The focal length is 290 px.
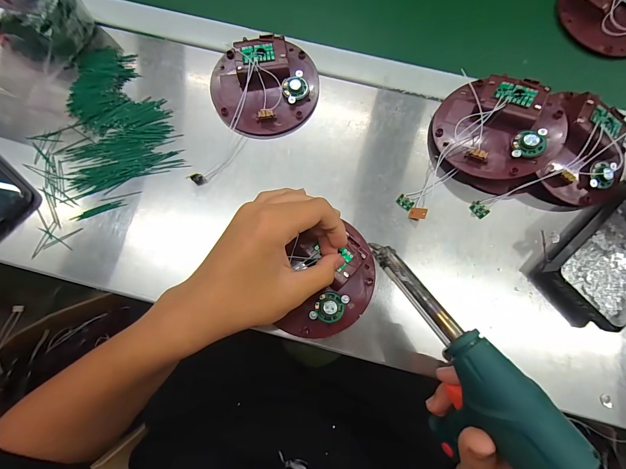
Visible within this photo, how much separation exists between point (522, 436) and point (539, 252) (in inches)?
8.08

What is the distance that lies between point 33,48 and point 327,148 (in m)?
0.330

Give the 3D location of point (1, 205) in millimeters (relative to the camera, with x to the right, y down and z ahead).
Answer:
(-314, -30, 294)

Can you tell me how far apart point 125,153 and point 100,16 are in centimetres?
18.5

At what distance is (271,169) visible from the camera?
1.054 ft

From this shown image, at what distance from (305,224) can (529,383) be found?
0.174 metres

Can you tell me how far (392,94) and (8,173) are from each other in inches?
17.11

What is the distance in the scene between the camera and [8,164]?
0.319 meters

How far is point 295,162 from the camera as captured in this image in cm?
32.4

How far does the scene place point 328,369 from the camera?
0.360 meters

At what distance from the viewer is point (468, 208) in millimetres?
315

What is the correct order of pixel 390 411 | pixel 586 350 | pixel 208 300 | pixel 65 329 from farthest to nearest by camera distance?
1. pixel 65 329
2. pixel 390 411
3. pixel 586 350
4. pixel 208 300

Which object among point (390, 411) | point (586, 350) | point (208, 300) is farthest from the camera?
point (390, 411)

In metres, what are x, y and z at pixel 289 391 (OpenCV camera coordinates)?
(-0.027, 0.182, 0.339)

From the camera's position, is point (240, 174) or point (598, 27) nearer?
point (240, 174)

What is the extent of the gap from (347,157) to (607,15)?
0.363 meters

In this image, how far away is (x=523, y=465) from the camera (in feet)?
0.544

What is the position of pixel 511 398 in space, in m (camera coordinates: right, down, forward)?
(0.118, 0.097, 0.174)

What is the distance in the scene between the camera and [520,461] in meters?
0.167

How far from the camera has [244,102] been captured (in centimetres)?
31.9

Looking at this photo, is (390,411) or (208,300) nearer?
(208,300)

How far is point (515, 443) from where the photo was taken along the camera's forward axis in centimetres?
16.8

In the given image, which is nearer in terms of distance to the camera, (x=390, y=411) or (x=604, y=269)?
(x=604, y=269)
